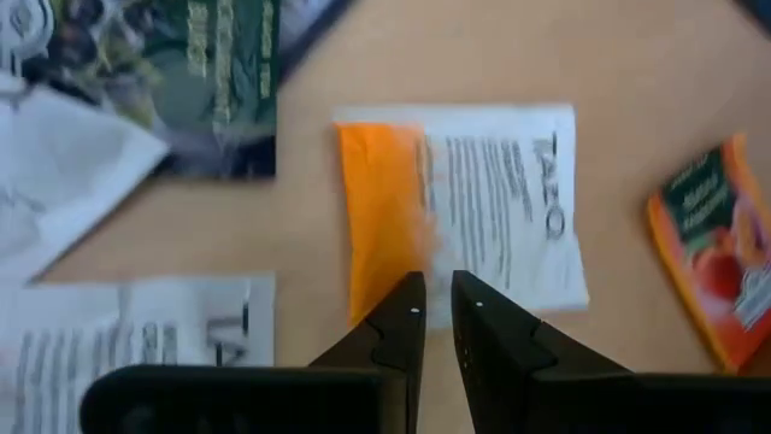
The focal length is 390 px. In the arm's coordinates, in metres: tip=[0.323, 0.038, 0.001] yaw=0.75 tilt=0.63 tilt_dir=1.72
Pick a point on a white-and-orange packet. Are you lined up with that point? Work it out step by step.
White-and-orange packet: pixel (482, 206)
Spot straight below the gripper: (419, 289)
Error right in the image ≈ 0.021 m
Error up in the image ≈ 0.026 m
Image right, in the arm's axes = (cos(yaw), sin(yaw)) = (cos(0.75), sin(0.75)) = (0.732, 0.682)
Image up, in the arm's axes = (-sin(yaw), cos(yaw)) = (-0.682, 0.732)
Move = error right × image right + error up × image up = 0.021 × (0.732, 0.682) + 0.026 × (-0.682, 0.732) = (-0.002, 0.033) m
Target = tip + move = (0.323, 0.038) + (-0.002, 0.033) = (0.321, 0.071) m
Length of the move = √((-0.002)² + 0.033²) = 0.033 m
Lined up (within 0.02 m)? 0.033 ≥ 0.02, so no
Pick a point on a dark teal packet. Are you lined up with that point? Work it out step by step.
Dark teal packet: pixel (205, 83)
Spot straight below the gripper: (419, 289)
Error right in the image ≈ -0.060 m
Error up in the image ≈ 0.050 m
Image right, in the arm's axes = (cos(yaw), sin(yaw)) = (cos(0.75), sin(0.75)) = (0.732, 0.682)
Image up, in the arm's axes = (-sin(yaw), cos(yaw)) = (-0.682, 0.732)
Move = error right × image right + error up × image up = -0.060 × (0.732, 0.682) + 0.050 × (-0.682, 0.732) = (-0.078, -0.004) m
Target = tip + move = (0.323, 0.038) + (-0.078, -0.004) = (0.245, 0.034) m
Length of the move = √((-0.078)² + (-0.004)²) = 0.078 m
Lined up (within 0.02 m)? 0.078 ≥ 0.02, so no
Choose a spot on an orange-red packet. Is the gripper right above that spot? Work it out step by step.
Orange-red packet: pixel (718, 265)
Spot straight below the gripper: (419, 289)
Error right in the image ≈ 0.124 m
Error up in the image ≈ 0.008 m
Image right, in the arm's axes = (cos(yaw), sin(yaw)) = (cos(0.75), sin(0.75)) = (0.732, 0.682)
Image up, in the arm's axes = (-sin(yaw), cos(yaw)) = (-0.682, 0.732)
Move = error right × image right + error up × image up = 0.124 × (0.732, 0.682) + 0.008 × (-0.682, 0.732) = (0.085, 0.090) m
Target = tip + move = (0.323, 0.038) + (0.085, 0.090) = (0.408, 0.128) m
Length of the move = √(0.085² + 0.090²) = 0.124 m
Lined up (within 0.02 m)? 0.124 ≥ 0.02, so no
